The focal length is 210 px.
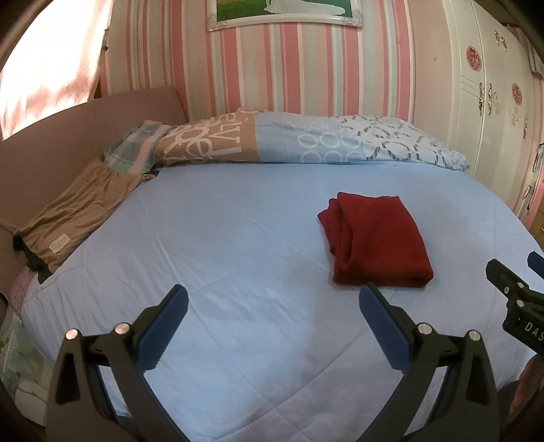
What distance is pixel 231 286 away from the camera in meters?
0.375

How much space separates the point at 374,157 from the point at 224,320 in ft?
2.983

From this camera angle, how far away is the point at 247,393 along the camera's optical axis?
21.4 centimetres

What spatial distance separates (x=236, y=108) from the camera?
1.674 m

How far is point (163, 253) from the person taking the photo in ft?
1.501

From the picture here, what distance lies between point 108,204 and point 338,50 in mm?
1958

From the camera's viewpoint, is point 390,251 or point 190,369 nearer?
point 190,369

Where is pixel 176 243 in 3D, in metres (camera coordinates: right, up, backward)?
(-0.243, -0.050, -0.489)

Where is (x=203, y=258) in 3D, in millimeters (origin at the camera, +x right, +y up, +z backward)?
(-152, -77, -441)

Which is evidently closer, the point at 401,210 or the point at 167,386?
the point at 167,386

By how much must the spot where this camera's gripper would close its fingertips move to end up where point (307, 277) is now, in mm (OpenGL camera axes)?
(68, -69, -257)

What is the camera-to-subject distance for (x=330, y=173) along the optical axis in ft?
2.648

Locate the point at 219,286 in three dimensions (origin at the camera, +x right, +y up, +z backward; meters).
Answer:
(-0.101, -0.118, -0.374)

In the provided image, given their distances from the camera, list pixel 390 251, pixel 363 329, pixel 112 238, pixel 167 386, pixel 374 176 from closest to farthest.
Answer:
pixel 167 386 → pixel 363 329 → pixel 390 251 → pixel 112 238 → pixel 374 176

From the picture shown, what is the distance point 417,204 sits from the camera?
593mm

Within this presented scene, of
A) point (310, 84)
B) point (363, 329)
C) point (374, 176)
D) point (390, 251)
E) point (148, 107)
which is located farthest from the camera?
point (310, 84)

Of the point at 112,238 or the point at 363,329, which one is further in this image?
the point at 112,238

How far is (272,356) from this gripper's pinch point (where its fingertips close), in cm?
20.6

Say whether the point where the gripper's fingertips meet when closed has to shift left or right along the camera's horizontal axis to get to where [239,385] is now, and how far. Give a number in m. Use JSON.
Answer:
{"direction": "left", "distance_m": 0.045}

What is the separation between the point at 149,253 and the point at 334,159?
0.820 meters

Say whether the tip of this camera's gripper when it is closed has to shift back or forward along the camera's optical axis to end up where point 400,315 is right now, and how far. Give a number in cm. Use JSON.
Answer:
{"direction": "back", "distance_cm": 5.7}

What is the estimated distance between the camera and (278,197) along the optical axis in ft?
2.170

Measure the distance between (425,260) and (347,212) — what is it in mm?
205

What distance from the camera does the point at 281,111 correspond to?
1.663 meters

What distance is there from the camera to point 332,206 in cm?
50.9

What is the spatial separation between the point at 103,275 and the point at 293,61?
6.240ft

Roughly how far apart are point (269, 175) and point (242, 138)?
0.254m
